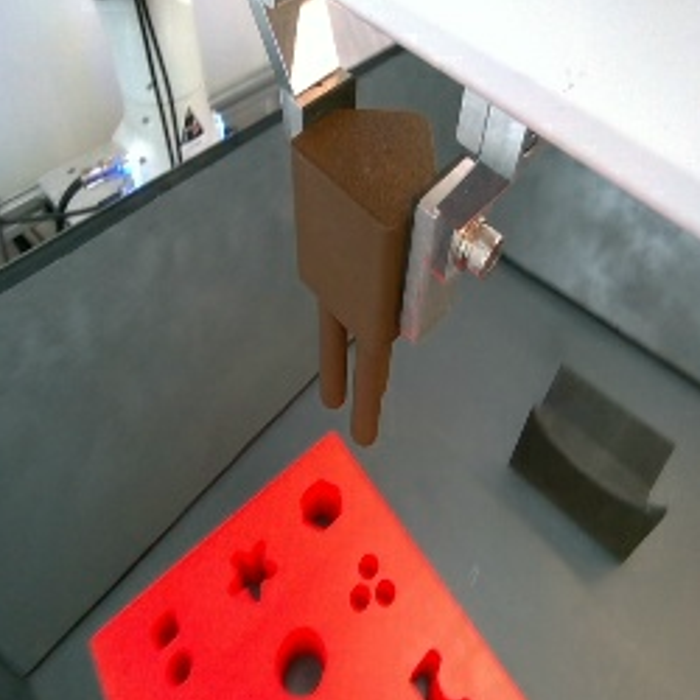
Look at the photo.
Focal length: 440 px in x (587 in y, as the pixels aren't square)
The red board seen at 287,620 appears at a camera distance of 0.333 meters.
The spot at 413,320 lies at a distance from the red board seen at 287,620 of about 0.274 meters.
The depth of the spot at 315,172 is 0.122 meters.
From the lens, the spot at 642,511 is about 0.372 meters away.
